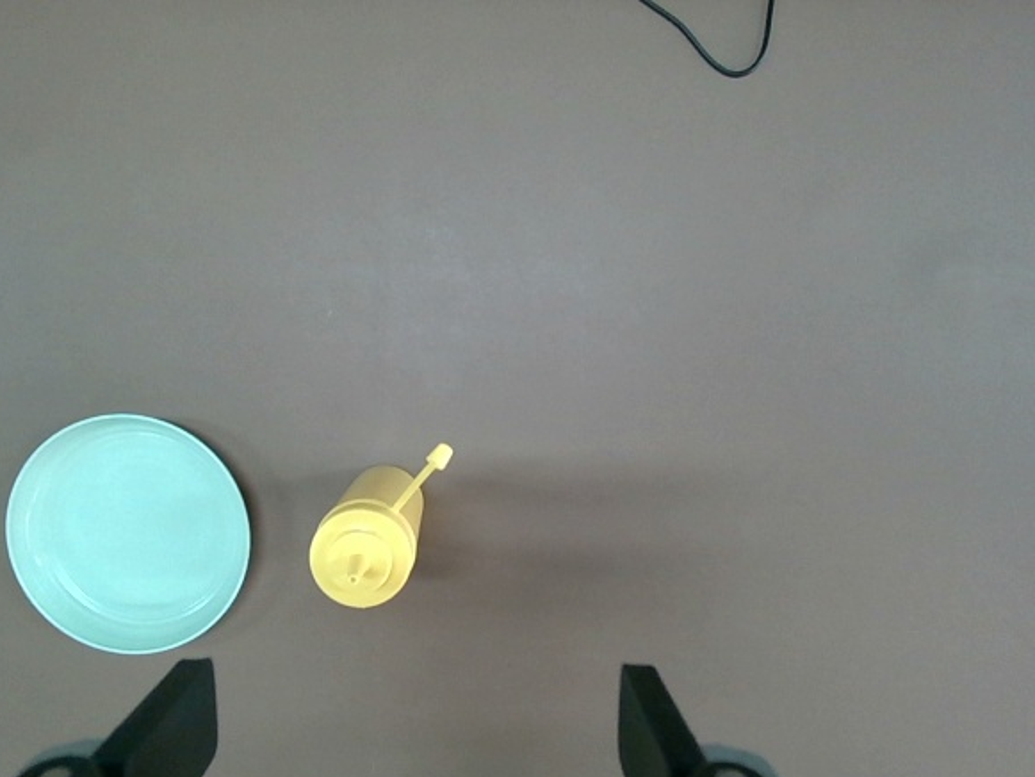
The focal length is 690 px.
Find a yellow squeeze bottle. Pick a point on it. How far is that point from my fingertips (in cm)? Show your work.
Where the fingertips would meet: at (424, 681), depth ≈ 16.4 cm
Yellow squeeze bottle: at (364, 547), depth ≈ 40.9 cm
Forward = object depth - fingertip depth = 40.9 - 16.4 = 24.5 cm
Right of the fingertips ≈ -5.2 cm
Down from the fingertips ≈ 1.0 cm
Total distance = √(forward² + right² + down²) = √(24.5² + (-5.2)² + 1.0²) = 25.1 cm
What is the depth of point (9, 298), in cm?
56.2
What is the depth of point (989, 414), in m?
0.564
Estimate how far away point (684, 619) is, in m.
0.582
